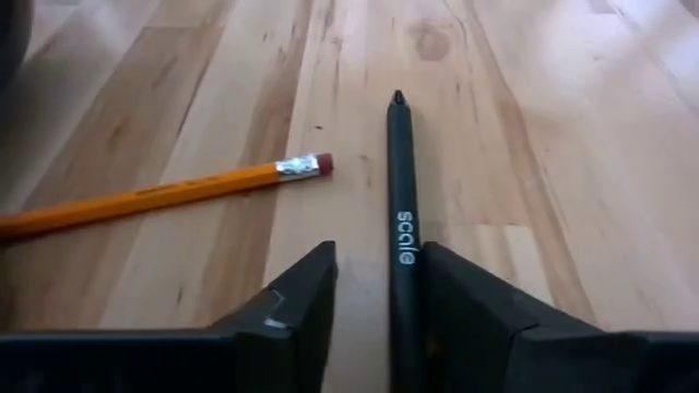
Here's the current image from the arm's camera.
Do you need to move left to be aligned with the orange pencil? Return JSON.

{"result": true}

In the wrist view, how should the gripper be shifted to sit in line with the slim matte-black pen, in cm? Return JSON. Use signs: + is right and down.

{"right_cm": 0.7, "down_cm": -0.9}

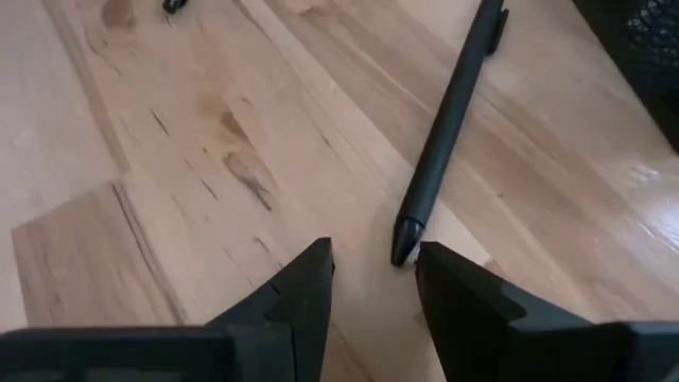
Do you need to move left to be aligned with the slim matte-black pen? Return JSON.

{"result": false}

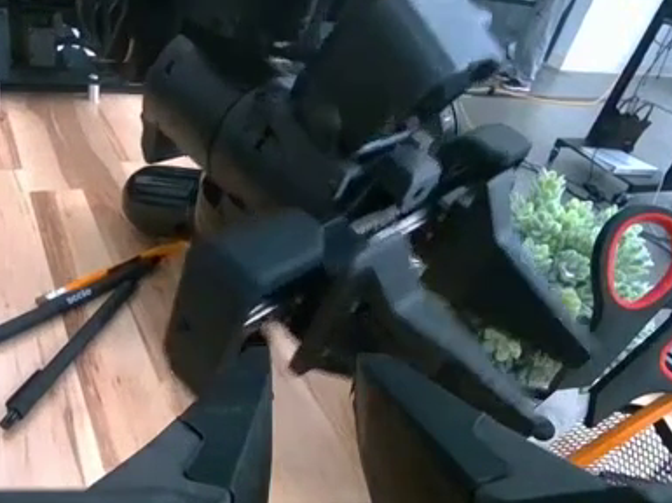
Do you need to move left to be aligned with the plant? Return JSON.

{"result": false}

